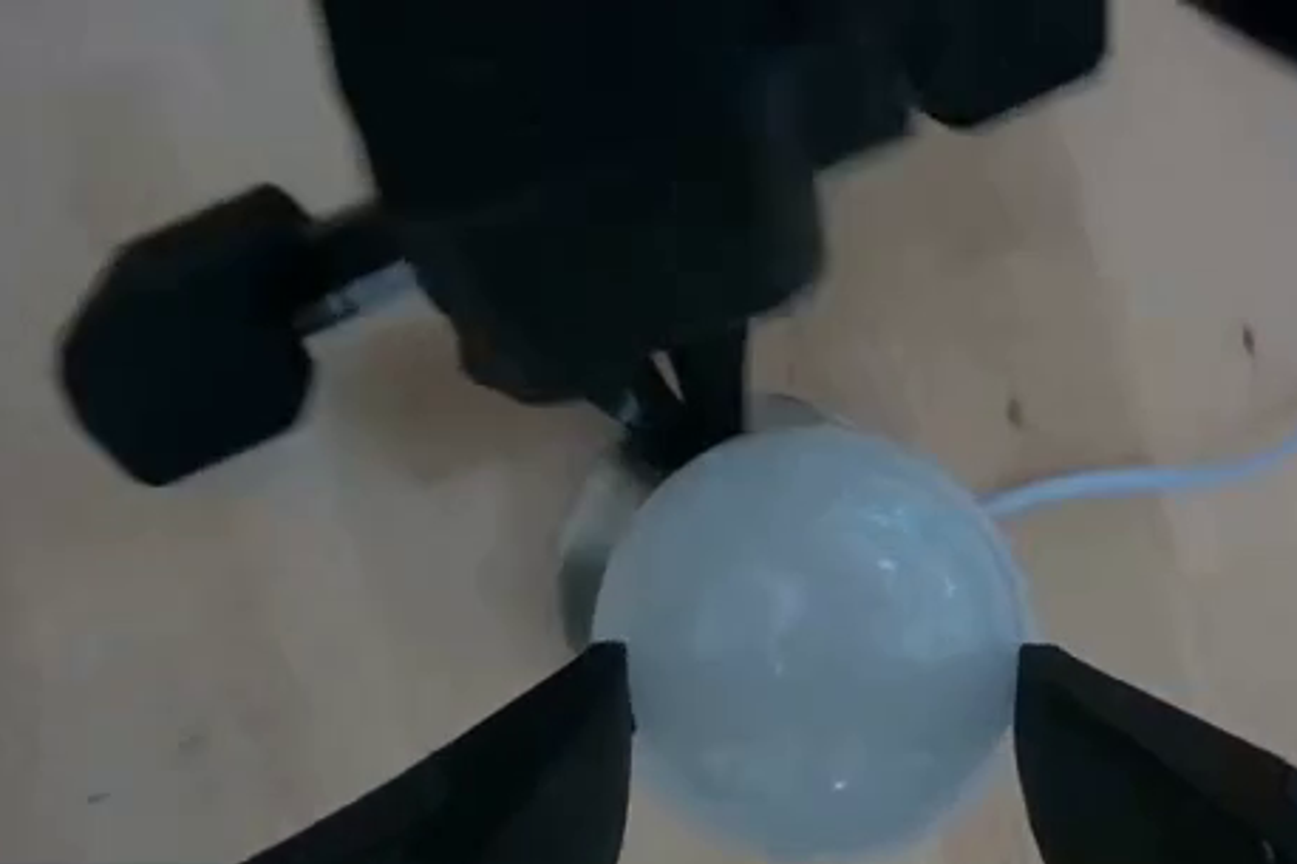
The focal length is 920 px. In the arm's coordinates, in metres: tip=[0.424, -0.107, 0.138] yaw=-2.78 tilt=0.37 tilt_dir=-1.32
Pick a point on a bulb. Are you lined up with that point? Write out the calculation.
Bulb: pixel (805, 638)
Where the gripper would land: (815, 670)
Error right in the image: about -0.002 m
Error up in the image: about 0.004 m
Image right, in the arm's axes = (cos(yaw), sin(yaw)) = (cos(-2.78), sin(-2.78)) = (-0.935, -0.354)
Image up, in the arm's axes = (-sin(yaw), cos(yaw)) = (0.354, -0.935)
Move = error right * image right + error up * image up = -0.002 * (-0.935, -0.354) + 0.004 * (0.354, -0.935) = (0.003, -0.003) m
New position = tip + move = (0.424, -0.107) + (0.003, -0.003) = (0.427, -0.110) m
Length of the move = sqrt(0.003^2 + (-0.003)^2) = 0.004 m
Lined up (within 0.02 m)? 0.004 < 0.02, so yes
